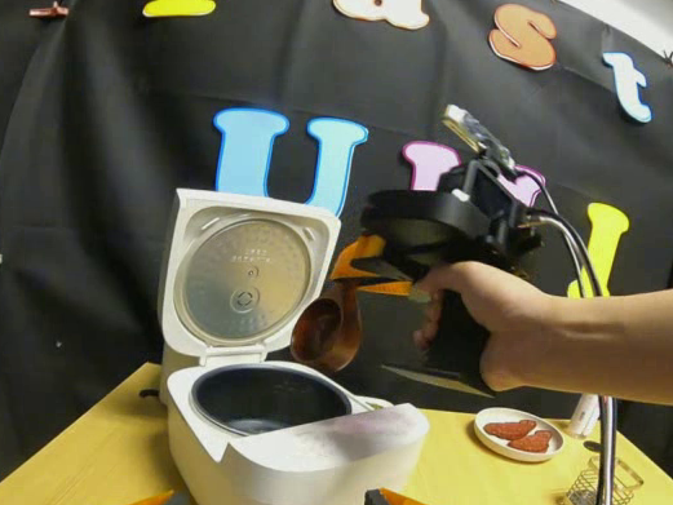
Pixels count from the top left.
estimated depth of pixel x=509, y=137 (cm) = 90.5
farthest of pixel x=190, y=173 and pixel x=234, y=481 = pixel x=190, y=173
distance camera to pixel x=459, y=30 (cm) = 89.0
